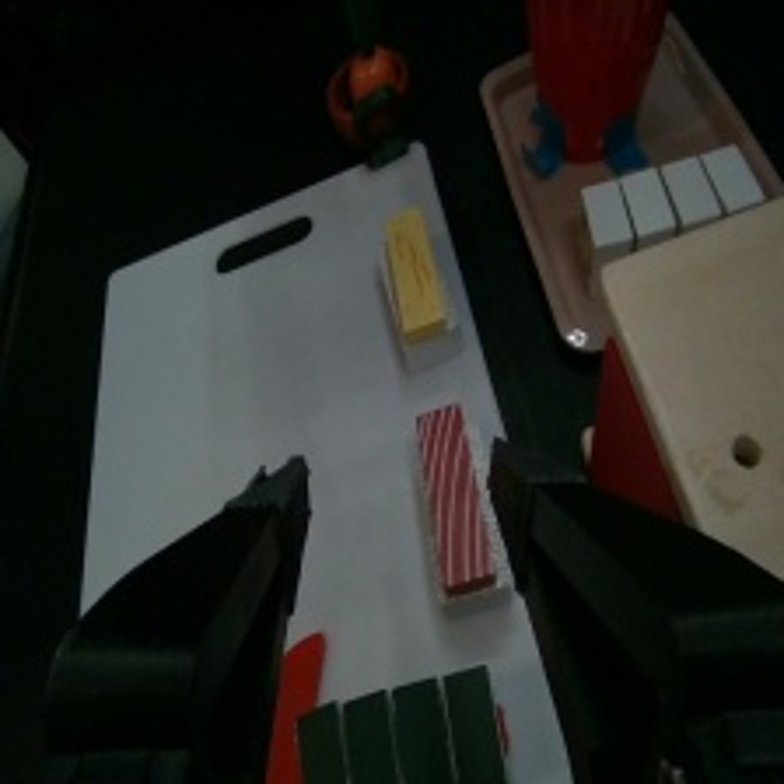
1. If a vertical crop line were drawn between the cup and the red-and-white striped block @ (453, 495), which side, right or left, should you keep to retain the red-and-white striped block @ (453, 495)?
Left
2. Were the wrist camera rolled upside down about its lens axis, would the dark green segmented block @ (411, 743) show up to the right or left of the cup?
Right
